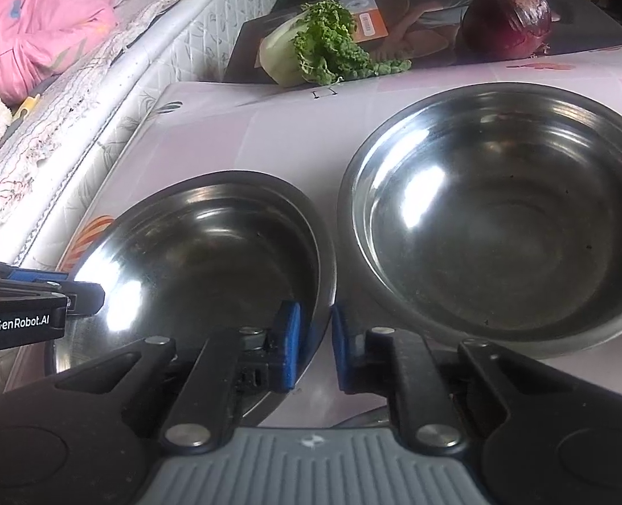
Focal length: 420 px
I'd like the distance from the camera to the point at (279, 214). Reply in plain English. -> It's about 196 mm away.
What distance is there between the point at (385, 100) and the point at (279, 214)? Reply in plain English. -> ~175 mm
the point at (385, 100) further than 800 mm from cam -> No.
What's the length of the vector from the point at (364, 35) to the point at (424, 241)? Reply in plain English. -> Approximately 418 mm.
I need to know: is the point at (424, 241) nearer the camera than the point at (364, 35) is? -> Yes.
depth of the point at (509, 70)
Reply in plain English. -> Around 314 mm.
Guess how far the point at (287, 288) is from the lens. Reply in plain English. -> It's about 193 mm away.
